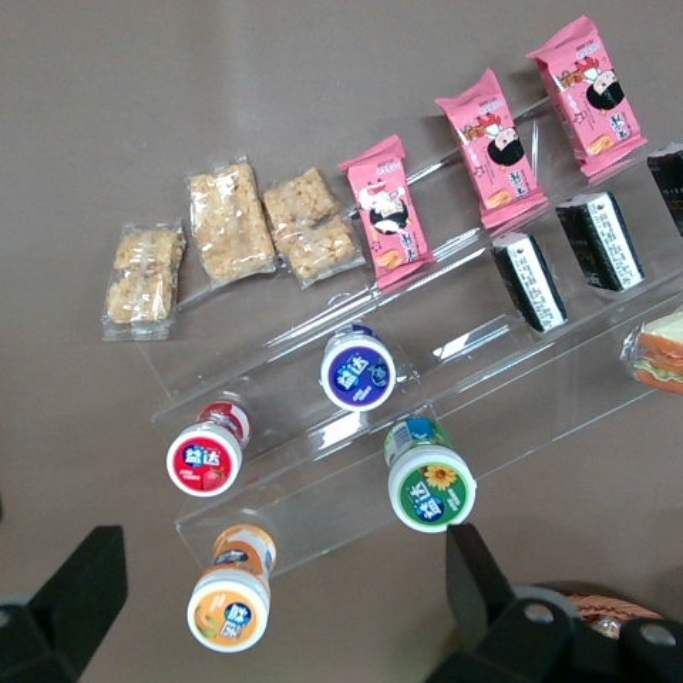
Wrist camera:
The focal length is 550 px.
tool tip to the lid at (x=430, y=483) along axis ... 0.187 meters
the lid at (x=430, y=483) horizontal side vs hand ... Right
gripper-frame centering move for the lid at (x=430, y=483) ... Right: 0.076 meters, down: 0.061 meters
